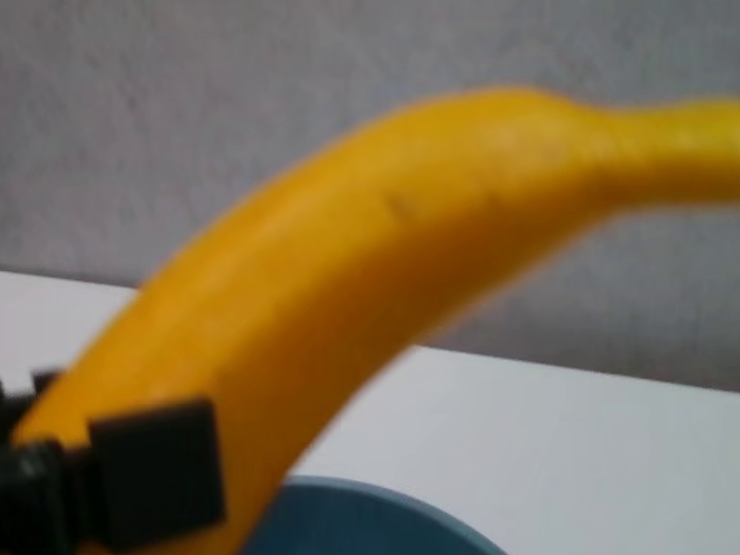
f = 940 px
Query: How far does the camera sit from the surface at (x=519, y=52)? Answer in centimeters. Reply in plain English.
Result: The surface at (x=519, y=52) lies at roughly 54 centimeters from the camera.
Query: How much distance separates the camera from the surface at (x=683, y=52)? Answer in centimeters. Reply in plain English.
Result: Relative to the camera, the surface at (x=683, y=52) sits at a depth of 50 centimeters.
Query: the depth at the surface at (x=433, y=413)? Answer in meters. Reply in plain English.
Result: From where the picture was taken, the surface at (x=433, y=413) is about 0.56 meters away.
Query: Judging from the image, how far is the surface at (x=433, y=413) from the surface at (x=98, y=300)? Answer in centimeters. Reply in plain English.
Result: The straight-line distance between the surface at (x=433, y=413) and the surface at (x=98, y=300) is 33 centimeters.
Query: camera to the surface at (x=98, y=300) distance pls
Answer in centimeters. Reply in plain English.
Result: The surface at (x=98, y=300) is at a depth of 76 centimeters.
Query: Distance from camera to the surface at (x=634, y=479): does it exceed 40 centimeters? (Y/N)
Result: Y
